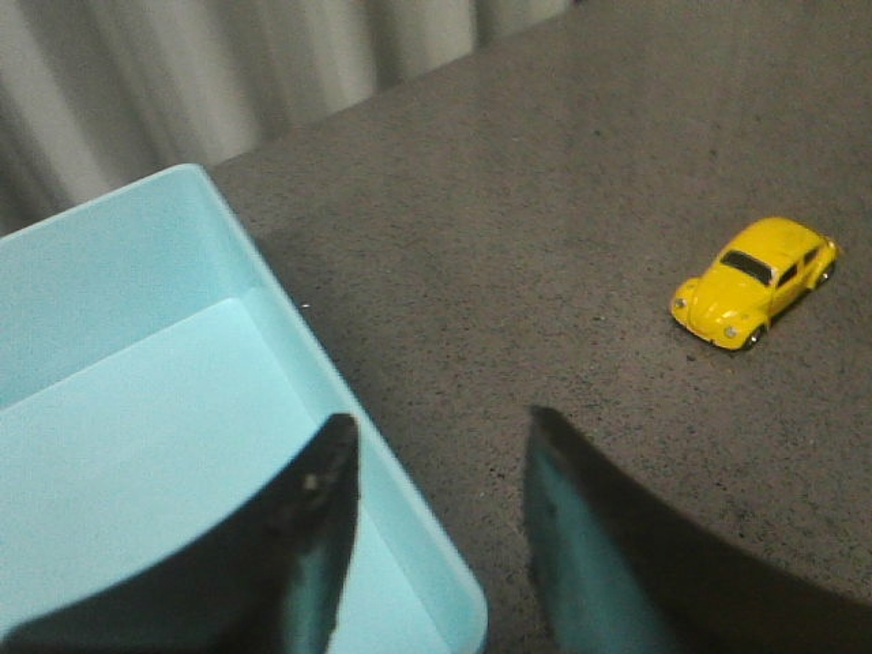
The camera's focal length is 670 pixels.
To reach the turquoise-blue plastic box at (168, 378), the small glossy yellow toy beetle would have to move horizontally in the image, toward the left.
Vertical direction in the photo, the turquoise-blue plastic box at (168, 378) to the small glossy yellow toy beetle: up.
